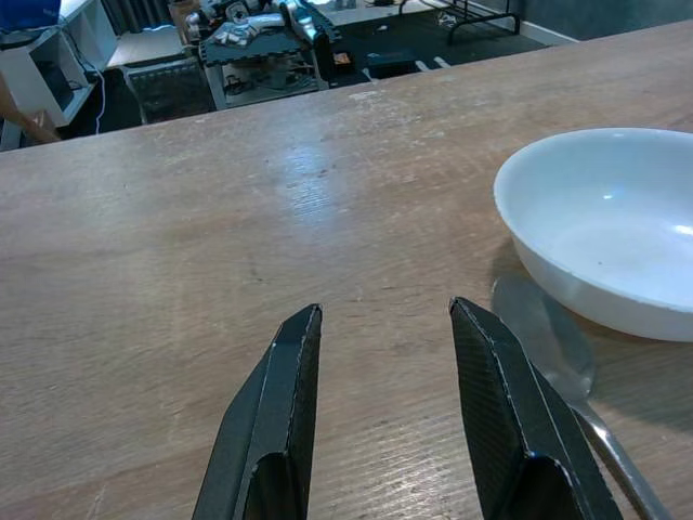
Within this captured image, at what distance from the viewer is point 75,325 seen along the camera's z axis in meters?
0.249

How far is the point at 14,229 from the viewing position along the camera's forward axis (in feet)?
1.114

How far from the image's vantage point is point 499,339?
83 millimetres

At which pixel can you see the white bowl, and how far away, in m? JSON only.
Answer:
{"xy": [605, 233], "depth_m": 0.250}

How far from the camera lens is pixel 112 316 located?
9.90 inches

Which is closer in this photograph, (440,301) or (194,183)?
(440,301)

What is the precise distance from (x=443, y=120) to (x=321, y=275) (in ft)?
0.742

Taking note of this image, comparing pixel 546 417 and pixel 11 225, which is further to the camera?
pixel 11 225

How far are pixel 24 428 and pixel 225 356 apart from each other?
0.304 feet

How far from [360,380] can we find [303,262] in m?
0.094

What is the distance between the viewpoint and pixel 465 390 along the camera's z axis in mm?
92

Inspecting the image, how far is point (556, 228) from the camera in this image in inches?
9.89

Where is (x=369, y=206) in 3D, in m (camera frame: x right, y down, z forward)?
(0.014, -0.037, 0.311)

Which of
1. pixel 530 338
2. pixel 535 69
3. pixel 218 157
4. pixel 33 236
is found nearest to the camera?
pixel 530 338

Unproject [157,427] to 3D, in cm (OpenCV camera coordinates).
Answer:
(-8.5, 7.4, 19.3)

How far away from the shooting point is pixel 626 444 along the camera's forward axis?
16.5 centimetres

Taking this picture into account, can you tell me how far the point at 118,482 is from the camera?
17.6 centimetres

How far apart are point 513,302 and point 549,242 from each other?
5.9 cm
